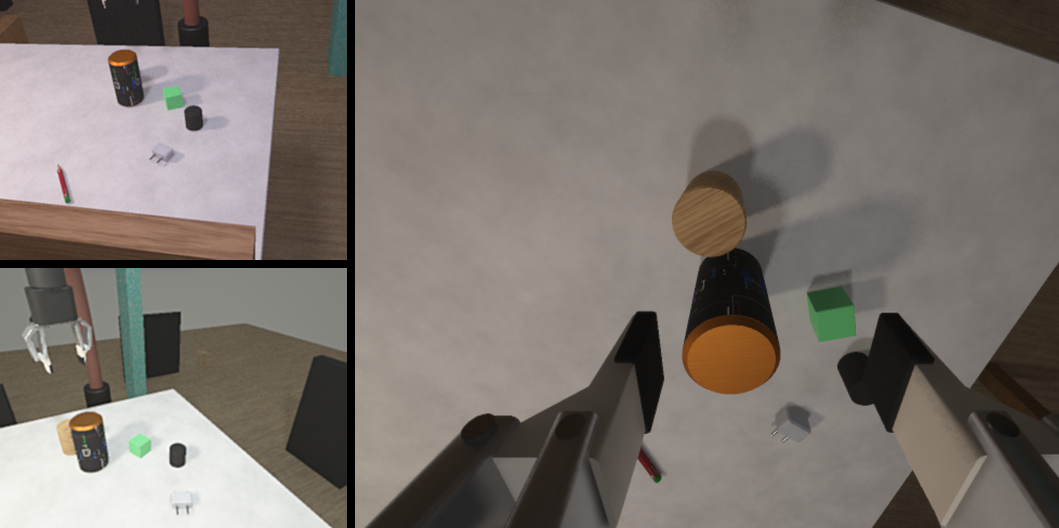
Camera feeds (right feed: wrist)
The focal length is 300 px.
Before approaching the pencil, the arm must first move 12.7 cm left and 37.2 cm down.
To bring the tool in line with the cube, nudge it right.
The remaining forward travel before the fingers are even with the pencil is 17.8 cm.
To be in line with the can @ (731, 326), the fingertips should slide 1.2 cm left.
